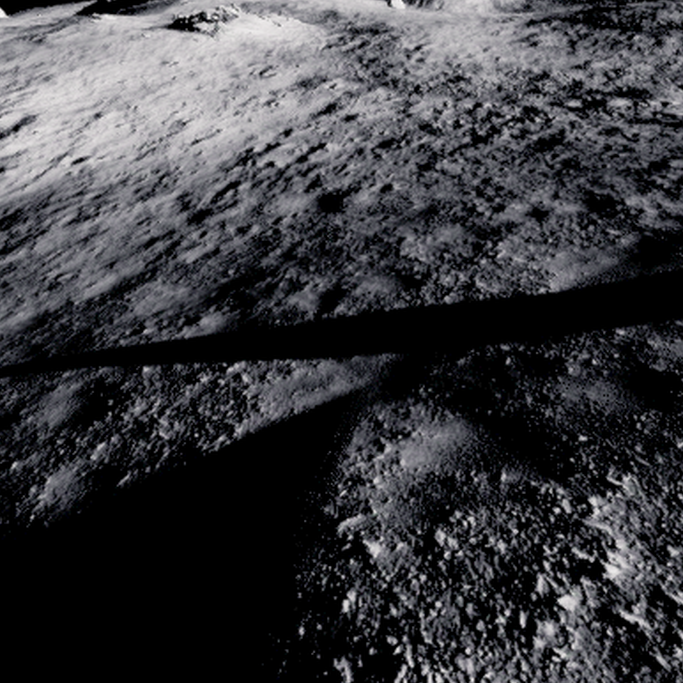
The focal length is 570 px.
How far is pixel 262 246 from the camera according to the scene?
10495 millimetres

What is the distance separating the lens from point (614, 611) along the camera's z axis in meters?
2.25

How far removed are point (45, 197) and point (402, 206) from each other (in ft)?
35.7

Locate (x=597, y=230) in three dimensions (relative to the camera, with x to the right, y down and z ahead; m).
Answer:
(3.67, -1.60, 8.28)

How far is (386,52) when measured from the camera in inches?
1309

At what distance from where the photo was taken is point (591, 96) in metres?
20.6

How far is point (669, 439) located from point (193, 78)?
30431 mm

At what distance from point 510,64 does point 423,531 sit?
97.8 feet

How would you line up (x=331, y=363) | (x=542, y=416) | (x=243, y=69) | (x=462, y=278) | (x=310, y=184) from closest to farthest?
(x=542, y=416), (x=331, y=363), (x=462, y=278), (x=310, y=184), (x=243, y=69)

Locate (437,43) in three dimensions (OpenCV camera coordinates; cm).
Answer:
(573, -1787, 3407)

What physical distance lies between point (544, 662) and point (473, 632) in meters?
0.27

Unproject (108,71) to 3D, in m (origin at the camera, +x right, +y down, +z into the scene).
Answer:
(-12.13, -14.04, 28.97)

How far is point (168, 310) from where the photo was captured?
8.11 meters

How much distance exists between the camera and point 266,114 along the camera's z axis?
22748 mm

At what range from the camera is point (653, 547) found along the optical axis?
103 inches

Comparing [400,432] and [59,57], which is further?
[59,57]

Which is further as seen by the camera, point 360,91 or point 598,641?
point 360,91

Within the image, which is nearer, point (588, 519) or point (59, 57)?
point (588, 519)

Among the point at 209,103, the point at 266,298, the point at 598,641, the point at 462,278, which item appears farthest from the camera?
the point at 209,103

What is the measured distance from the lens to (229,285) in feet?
28.7

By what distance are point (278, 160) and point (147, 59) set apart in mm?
19764

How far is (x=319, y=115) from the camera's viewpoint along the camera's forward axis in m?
21.8

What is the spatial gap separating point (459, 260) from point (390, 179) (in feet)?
20.4
